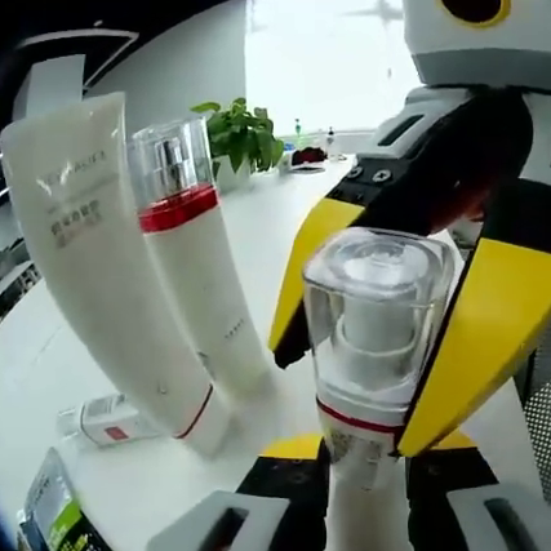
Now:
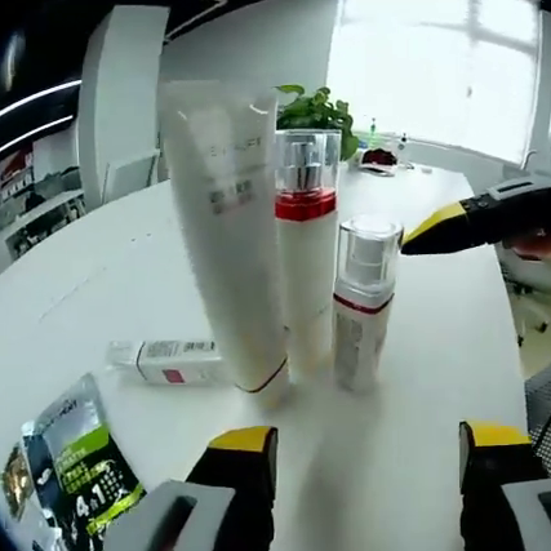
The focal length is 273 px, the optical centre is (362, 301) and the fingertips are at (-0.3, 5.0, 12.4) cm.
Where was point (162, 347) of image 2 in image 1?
[100, 404]
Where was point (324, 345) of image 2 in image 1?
[256, 363]
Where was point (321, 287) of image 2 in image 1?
[224, 300]
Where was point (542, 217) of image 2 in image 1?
[457, 159]
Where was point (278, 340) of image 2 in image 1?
[192, 370]
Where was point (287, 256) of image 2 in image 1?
[170, 273]
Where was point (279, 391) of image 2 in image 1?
[220, 427]
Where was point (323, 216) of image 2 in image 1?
[198, 216]
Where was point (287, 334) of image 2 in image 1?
[205, 362]
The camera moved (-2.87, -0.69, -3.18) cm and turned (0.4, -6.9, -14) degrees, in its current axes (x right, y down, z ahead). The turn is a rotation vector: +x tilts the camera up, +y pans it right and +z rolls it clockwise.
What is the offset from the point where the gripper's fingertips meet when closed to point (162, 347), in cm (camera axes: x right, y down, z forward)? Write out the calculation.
Same point in image 1: (100, 404)
Lens distortion: too large to triangulate
Estimated depth ≈ 16.3 cm
Right of the camera ≈ -15.0 cm
Down from the camera ≈ 3.5 cm
From the fingertips = (right, down, depth) - fingertips = (-15.0, 3.5, 16.3) - (-0.3, 5.0, 12.4) = (-14.7, -1.5, 3.9) cm
Between the fingers? no
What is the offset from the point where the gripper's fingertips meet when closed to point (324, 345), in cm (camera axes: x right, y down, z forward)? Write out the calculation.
Same point in image 1: (256, 363)
Lens distortion: too large to triangulate
Estimated depth ≈ 21.0 cm
Right of the camera = (x - centre x) · depth / focal length = (324 - 362) · 21.0 / 273 = -2.9 cm
Down from the camera = (y - centre y) · depth / focal length = (345 - 301) · 21.0 / 273 = 3.4 cm
From the fingertips = (right, down, depth) - fingertips = (-2.9, 3.4, 21.0) - (-0.3, 5.0, 12.4) = (-2.6, -1.6, 8.6) cm
Between the fingers? no
